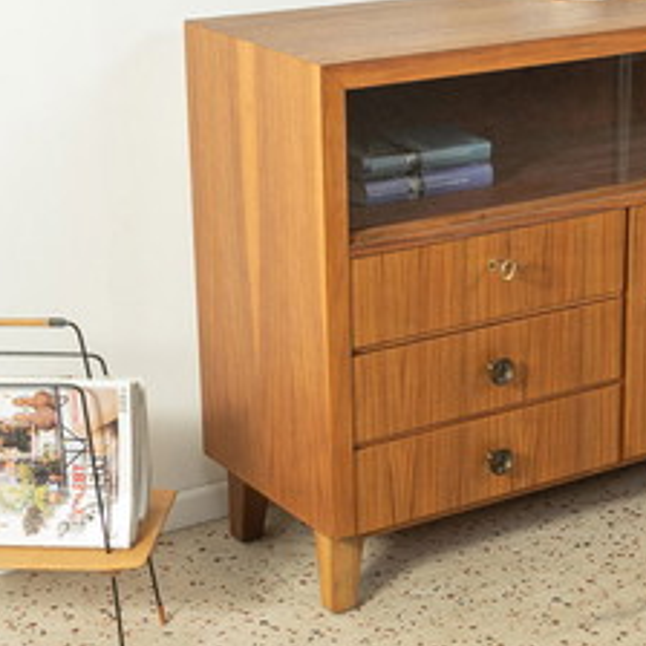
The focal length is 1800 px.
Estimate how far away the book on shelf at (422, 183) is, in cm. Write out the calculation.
Edge pixels: (351, 196), (494, 174)
Real size ≈ 20.9 cm
Size in the image = √((494 - 351)² + (196 - 174)²) = 145 px
Depth = focal length × real size / size in the image = 1800 × 20.9 / 145 = 259.4 cm
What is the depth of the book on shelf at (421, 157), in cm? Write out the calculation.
Edge pixels: (349, 154), (491, 152)
Real size ≈ 20.5 cm
Size in the image = √((491 - 349)² + (154 - 152)²) = 142 px
Depth = focal length × real size / size in the image = 1800 × 20.5 / 142 = 259.9 cm
